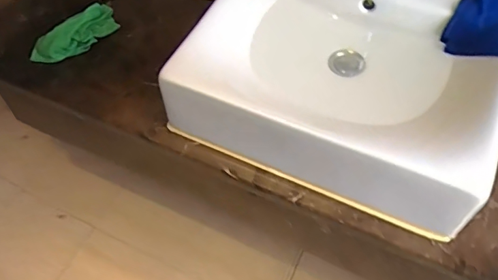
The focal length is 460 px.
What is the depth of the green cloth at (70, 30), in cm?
88.5
